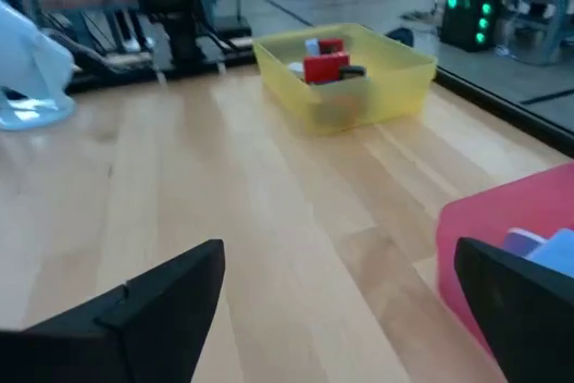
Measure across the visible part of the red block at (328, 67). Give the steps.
Physical size ≈ 5.3 cm
Opposite edges: (304, 71), (343, 66)
Size in the image = sqrt((343 - 304)^2 + (71 - 66)^2) = 39 px
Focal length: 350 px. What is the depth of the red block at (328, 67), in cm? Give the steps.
Depth = focal length * physical size / size in the image = 350 * 5.3 / 39 = 47.6 cm
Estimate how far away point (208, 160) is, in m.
0.412
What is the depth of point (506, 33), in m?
3.202
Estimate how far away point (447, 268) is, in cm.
23.1
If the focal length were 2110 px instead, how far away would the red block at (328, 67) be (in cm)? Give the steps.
Depth = focal length * physical size / size in the image = 2110 * 5.3 / 39 = 286.7 cm
